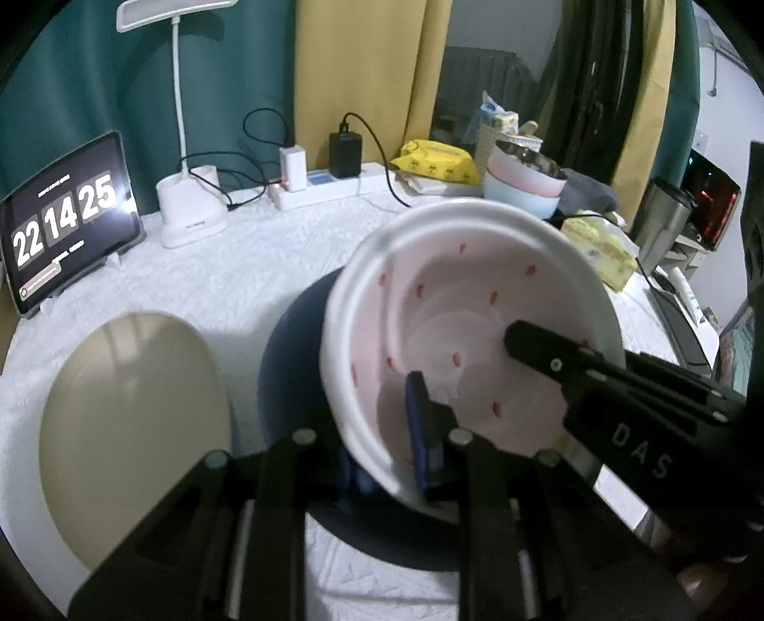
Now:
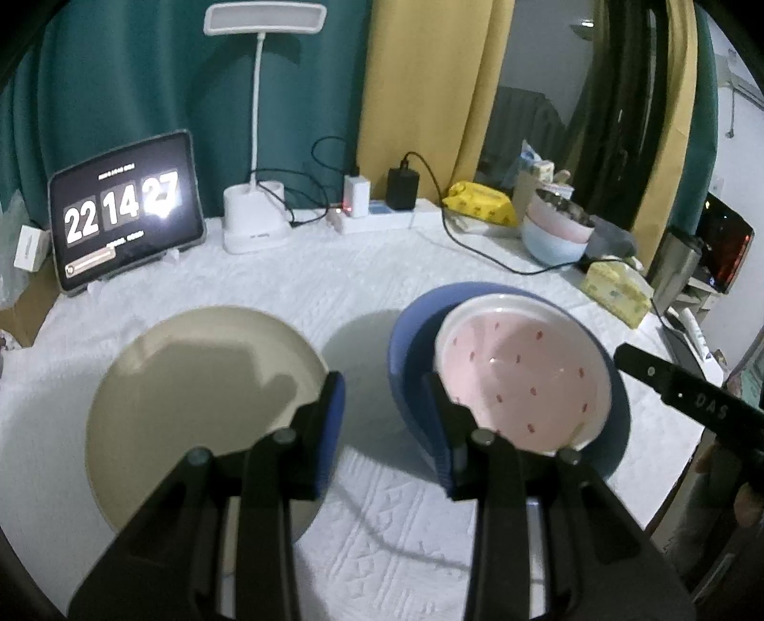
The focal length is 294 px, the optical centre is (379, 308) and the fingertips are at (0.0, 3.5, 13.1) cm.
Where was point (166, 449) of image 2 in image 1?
[102, 468]
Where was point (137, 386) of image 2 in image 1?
[75, 405]
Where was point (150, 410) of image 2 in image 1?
[86, 429]
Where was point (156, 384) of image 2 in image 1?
[87, 403]
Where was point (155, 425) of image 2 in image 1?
[92, 444]
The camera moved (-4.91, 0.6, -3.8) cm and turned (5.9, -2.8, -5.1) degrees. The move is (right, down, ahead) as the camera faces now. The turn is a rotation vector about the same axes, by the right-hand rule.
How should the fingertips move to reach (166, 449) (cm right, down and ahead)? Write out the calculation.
Same point in image 1: (102, 468)
Lens distortion: too large to triangulate
Estimated depth ≈ 15.1 cm
Right of the camera ≈ -15.4 cm
Down from the camera ≈ 10.2 cm
From the fingertips = (right, down, depth) − fingertips = (-15.4, 10.2, 15.1) − (0.0, 3.5, 13.1) = (-15.4, 6.7, 2.0) cm
Would closing now pinch that exact spot? no
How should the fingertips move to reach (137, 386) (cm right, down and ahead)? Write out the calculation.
Same point in image 1: (75, 405)
Lens distortion: too large to triangulate
Estimated depth ≈ 16.8 cm
Right of the camera ≈ -19.3 cm
Down from the camera ≈ 6.2 cm
From the fingertips = (right, down, depth) − fingertips = (-19.3, 6.2, 16.8) − (0.0, 3.5, 13.1) = (-19.3, 2.7, 3.7) cm
Would closing now pinch that exact spot? no
